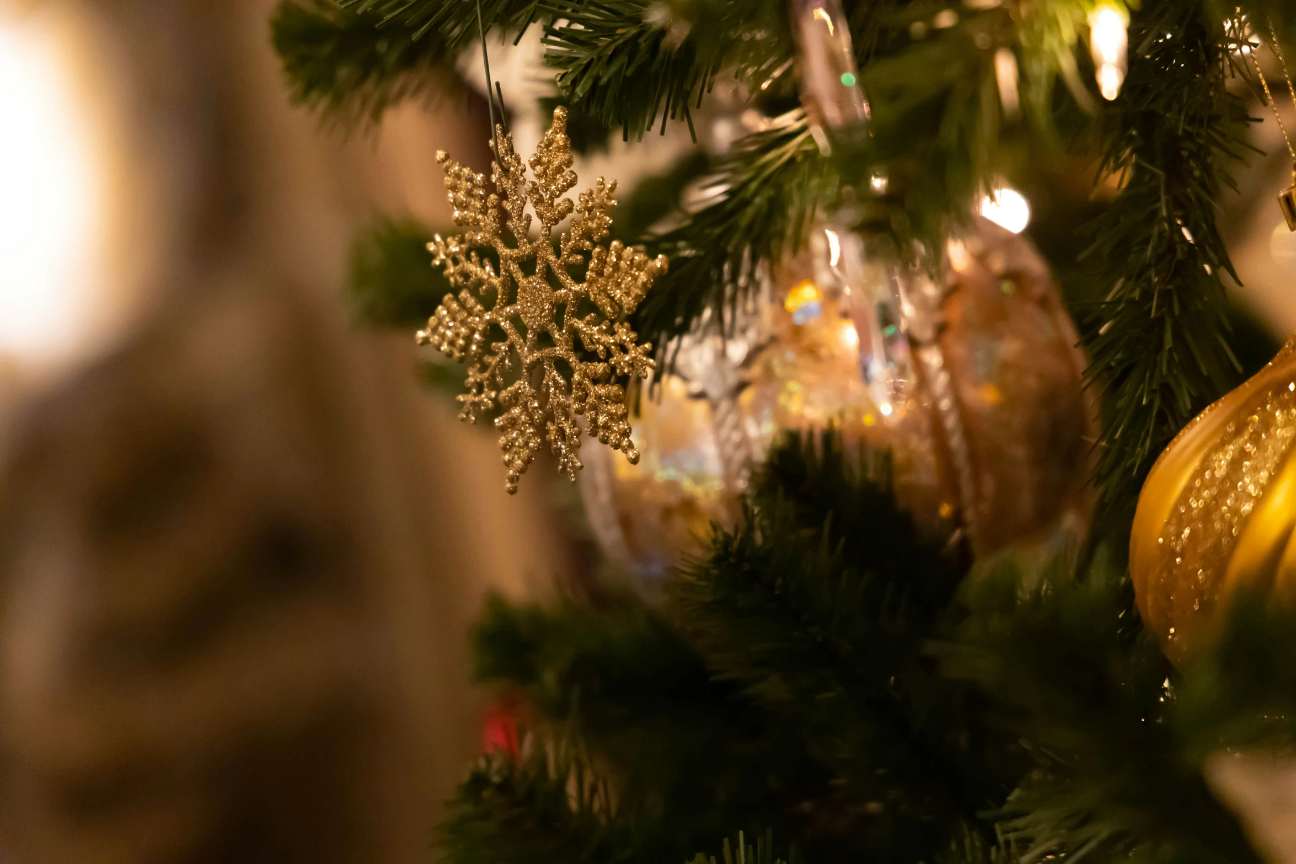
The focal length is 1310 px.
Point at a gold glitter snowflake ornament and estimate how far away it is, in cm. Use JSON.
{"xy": [541, 305], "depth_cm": 31.4}
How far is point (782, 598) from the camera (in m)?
0.298
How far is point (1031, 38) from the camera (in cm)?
21.0
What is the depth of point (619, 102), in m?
0.276
